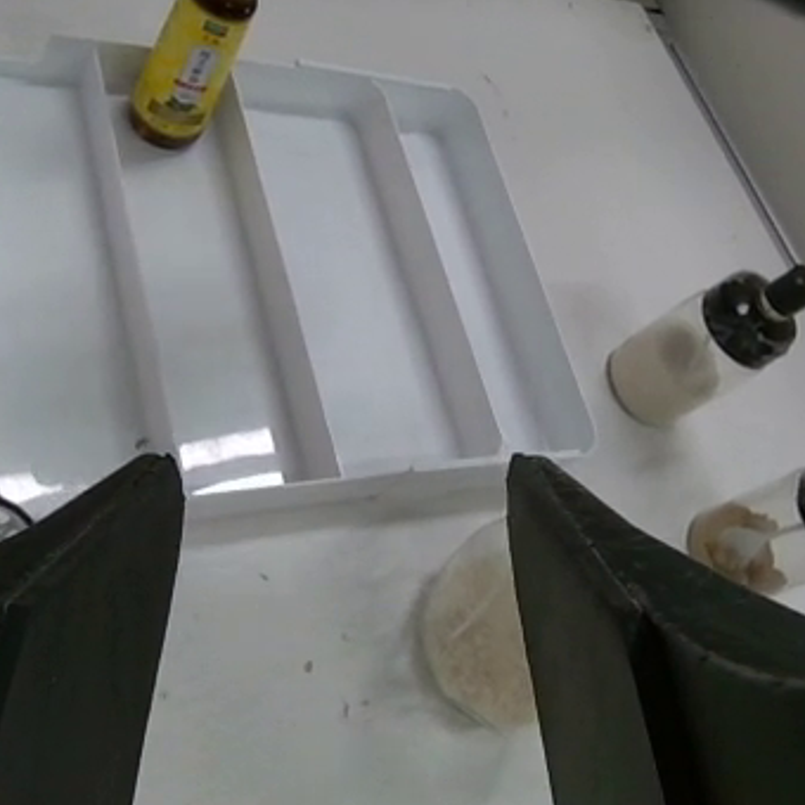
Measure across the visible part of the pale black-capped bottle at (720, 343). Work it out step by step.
Real size ~ 5.9 cm
Endpoints: (691, 297), (743, 379)
Size in the image = sqrt((743 - 691)**2 + (379 - 297)**2) = 97 px
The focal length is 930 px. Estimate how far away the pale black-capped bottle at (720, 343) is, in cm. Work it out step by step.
Distance = focal length * real size / size in the image = 930 * 5.9 / 97 = 56.6 cm
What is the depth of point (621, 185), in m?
0.740
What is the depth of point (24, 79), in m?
0.503
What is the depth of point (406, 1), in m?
0.713
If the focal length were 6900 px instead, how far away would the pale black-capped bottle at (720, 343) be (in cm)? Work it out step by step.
Distance = focal length * real size / size in the image = 6900 * 5.9 / 97 = 419.7 cm
